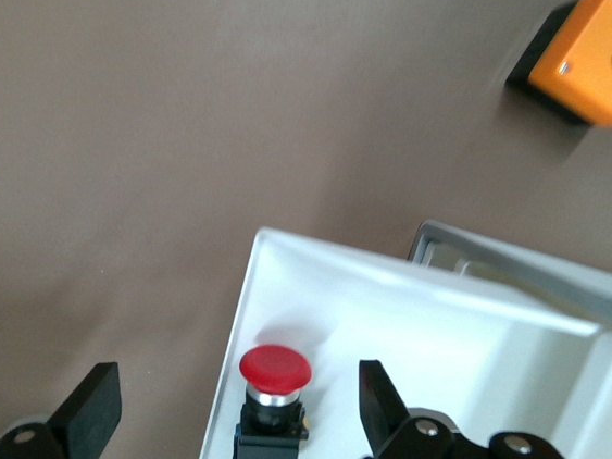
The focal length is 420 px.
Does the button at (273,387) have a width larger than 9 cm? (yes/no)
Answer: no
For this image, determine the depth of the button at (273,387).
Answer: That's 0.211 m.
